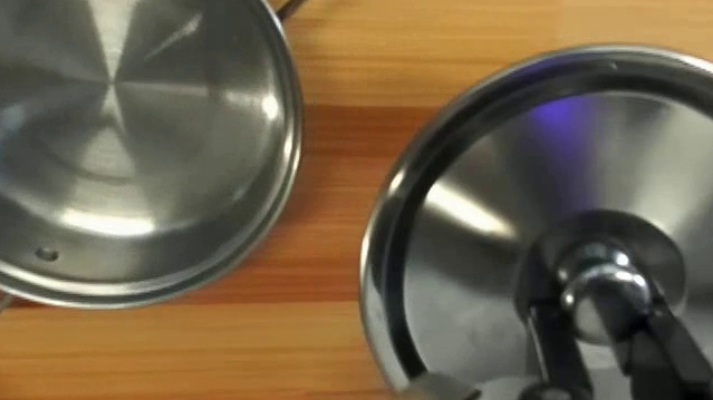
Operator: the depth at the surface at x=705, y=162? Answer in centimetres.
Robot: 16.3 centimetres.
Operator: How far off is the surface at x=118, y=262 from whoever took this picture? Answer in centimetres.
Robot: 22.2 centimetres.
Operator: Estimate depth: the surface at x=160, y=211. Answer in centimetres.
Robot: 22.9 centimetres.
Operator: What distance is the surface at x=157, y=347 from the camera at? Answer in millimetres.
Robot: 258 millimetres.
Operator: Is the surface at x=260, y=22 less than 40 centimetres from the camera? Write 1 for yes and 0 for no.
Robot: 1
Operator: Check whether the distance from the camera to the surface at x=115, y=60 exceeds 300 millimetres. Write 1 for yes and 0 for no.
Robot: 0
